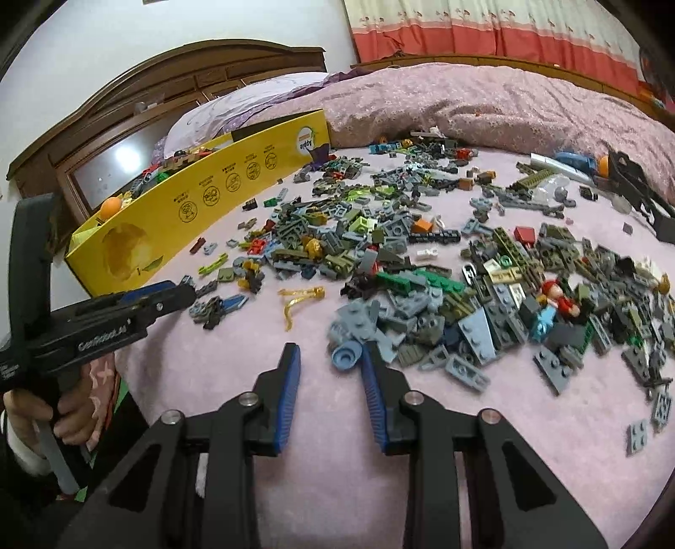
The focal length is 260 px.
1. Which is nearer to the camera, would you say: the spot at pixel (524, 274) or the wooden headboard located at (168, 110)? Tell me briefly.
The spot at pixel (524, 274), it seems.
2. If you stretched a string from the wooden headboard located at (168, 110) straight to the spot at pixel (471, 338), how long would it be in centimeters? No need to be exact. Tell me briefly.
Estimated: 126 centimetres.
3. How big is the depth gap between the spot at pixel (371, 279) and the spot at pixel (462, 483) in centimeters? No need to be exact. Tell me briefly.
Approximately 8 centimetres.
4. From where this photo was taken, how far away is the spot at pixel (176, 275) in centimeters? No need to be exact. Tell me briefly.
Approximately 24 centimetres.
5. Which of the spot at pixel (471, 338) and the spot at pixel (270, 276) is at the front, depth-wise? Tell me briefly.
The spot at pixel (471, 338).
